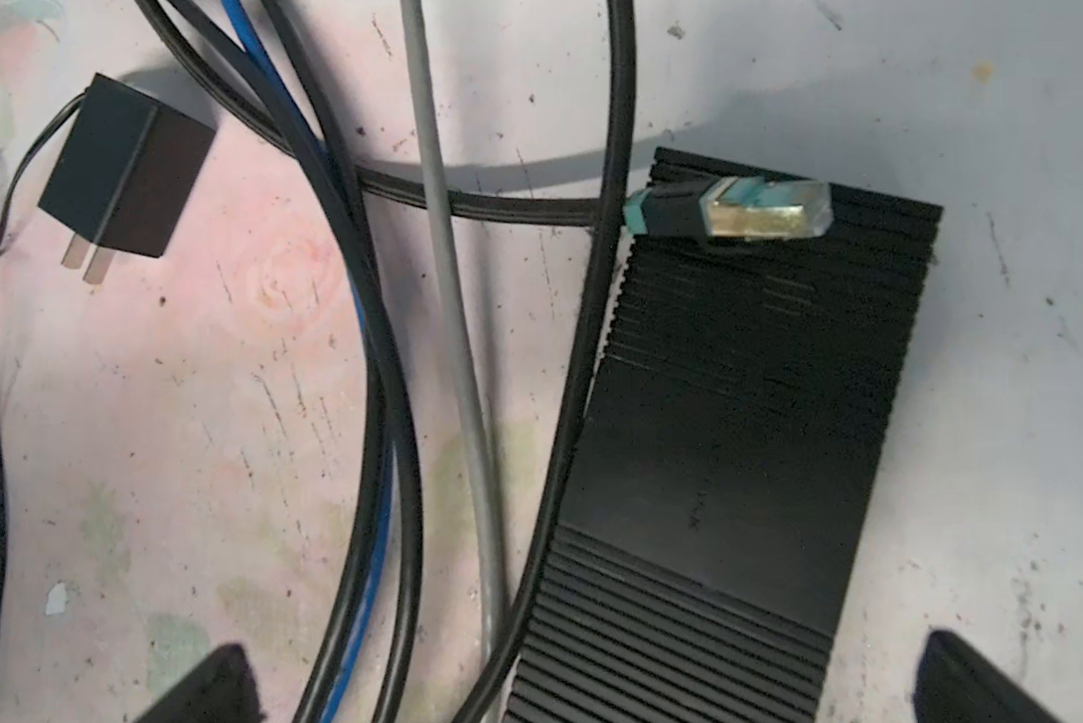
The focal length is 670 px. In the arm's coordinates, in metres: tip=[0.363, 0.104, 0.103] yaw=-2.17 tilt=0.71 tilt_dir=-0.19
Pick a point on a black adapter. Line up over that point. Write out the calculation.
Black adapter: at (133, 154)
Going straight down, the gripper lands at: (662, 574)
Error right in the picture ≈ -0.172 m
Error up in the picture ≈ 0.114 m
Picture right, in the arm's axes = (cos(yaw), sin(yaw)) = (cos(-2.17), sin(-2.17)) = (-0.564, -0.826)
Picture up, in the arm's axes = (-sin(yaw), cos(yaw)) = (0.826, -0.564)
Move = error right * picture right + error up * picture up = -0.172 * (-0.564, -0.826) + 0.114 * (0.826, -0.564) = (0.191, 0.078) m
Goal = tip + move = (0.363, 0.104) + (0.191, 0.078) = (0.554, 0.182) m
Distance to move = sqrt(0.191^2 + 0.078^2) = 0.206 m
Lined up already (within 0.02 m)? 0.206 >= 0.02, so no
